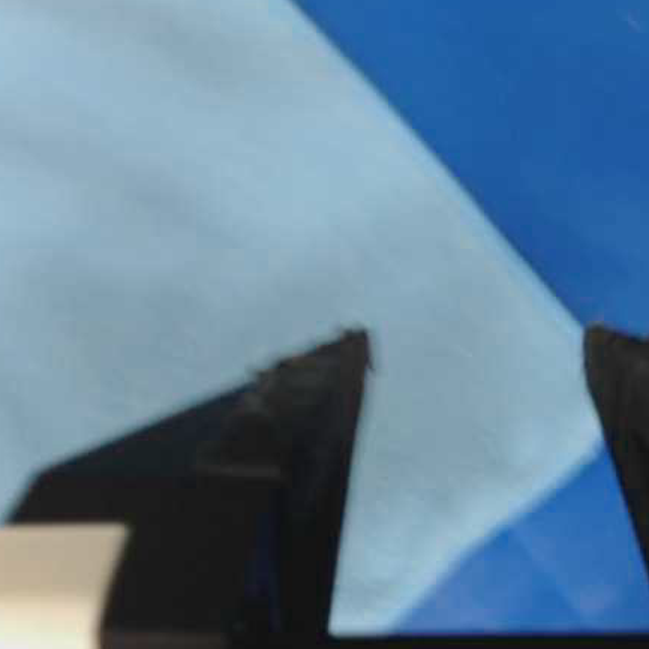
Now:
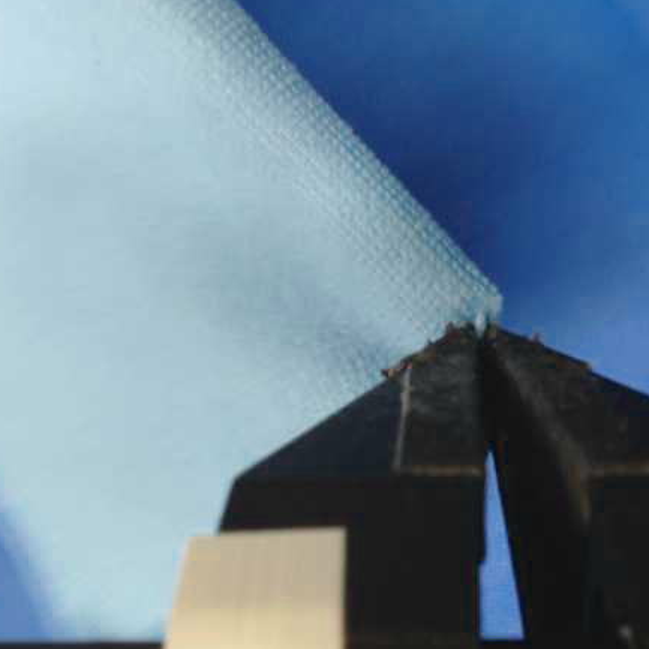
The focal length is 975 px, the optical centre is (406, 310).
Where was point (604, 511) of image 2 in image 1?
on the gripper
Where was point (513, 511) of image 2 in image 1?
on the gripper
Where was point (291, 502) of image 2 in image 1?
on the gripper
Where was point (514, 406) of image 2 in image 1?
on the gripper
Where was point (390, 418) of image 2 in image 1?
on the gripper
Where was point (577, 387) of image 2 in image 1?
on the gripper
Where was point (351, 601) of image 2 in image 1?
on the gripper
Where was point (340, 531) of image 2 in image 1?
on the gripper
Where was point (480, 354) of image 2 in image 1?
on the gripper
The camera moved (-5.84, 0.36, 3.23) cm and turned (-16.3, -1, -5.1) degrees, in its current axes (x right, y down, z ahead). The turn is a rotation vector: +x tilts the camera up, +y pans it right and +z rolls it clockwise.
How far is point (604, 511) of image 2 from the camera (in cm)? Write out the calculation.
In image 1: it moves with the camera, so can't triangulate
Depth by eye ≈ 8.9 cm
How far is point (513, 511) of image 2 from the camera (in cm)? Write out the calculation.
In image 1: it moves with the camera, so can't triangulate
Depth by eye ≈ 12.8 cm
